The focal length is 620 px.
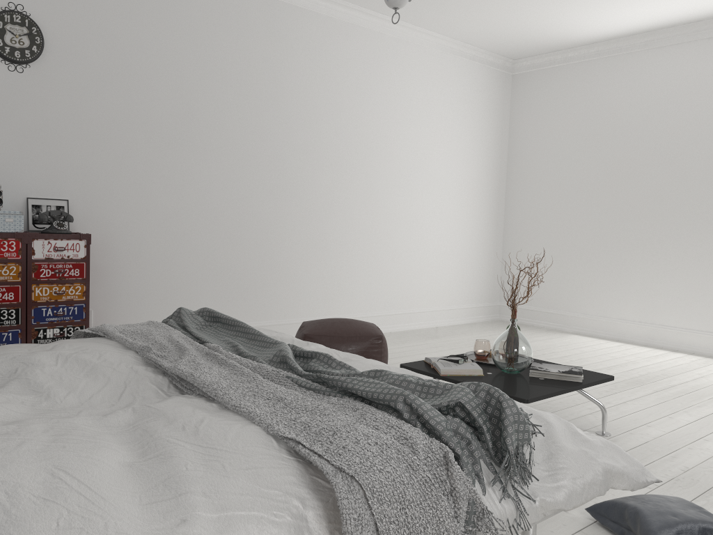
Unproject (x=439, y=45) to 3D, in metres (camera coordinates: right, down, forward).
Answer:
(0.85, -2.29, 6.37)

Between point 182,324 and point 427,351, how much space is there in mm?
2861

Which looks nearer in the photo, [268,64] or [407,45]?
[268,64]

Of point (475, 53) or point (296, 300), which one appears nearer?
point (296, 300)

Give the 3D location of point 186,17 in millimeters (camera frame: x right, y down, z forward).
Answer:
(-1267, -1866, 4615)

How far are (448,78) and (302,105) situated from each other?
1947 millimetres

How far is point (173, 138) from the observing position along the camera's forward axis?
4.62 meters

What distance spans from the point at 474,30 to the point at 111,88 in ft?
11.7

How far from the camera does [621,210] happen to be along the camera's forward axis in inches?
246

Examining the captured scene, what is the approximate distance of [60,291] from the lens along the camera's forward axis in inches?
154

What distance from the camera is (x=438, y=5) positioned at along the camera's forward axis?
5.46m

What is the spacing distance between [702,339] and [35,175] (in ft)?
18.6

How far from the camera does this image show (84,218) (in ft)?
13.9

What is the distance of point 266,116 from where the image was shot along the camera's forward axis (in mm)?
5121

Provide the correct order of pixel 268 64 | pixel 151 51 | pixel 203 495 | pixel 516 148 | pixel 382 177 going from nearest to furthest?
pixel 203 495 < pixel 151 51 < pixel 268 64 < pixel 382 177 < pixel 516 148

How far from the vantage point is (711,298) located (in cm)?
563

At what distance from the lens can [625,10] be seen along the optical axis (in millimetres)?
5396

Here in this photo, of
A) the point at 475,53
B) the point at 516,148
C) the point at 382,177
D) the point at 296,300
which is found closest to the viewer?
the point at 296,300

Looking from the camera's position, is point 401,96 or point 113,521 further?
point 401,96

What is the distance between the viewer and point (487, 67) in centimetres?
694

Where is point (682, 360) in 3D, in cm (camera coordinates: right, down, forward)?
(284, 81, 537)

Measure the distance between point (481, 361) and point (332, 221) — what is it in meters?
2.52

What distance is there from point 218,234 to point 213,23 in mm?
1624
